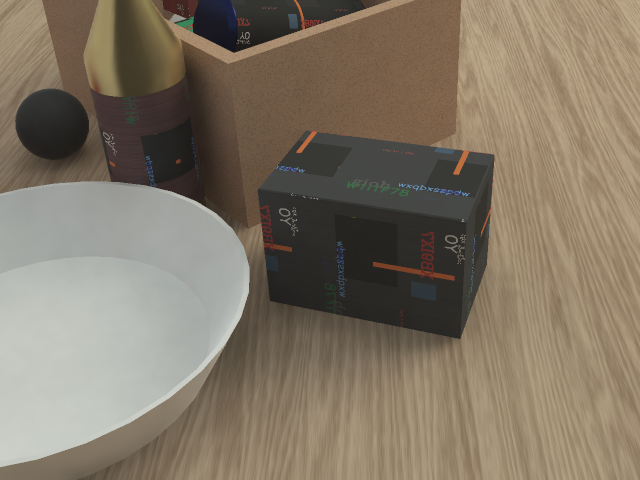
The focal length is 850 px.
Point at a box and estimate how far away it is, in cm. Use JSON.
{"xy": [378, 230], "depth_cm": 45.3}
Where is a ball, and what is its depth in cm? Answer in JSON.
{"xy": [52, 124], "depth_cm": 64.0}
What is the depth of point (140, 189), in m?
0.544
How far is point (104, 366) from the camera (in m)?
0.467
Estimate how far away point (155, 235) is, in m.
0.541
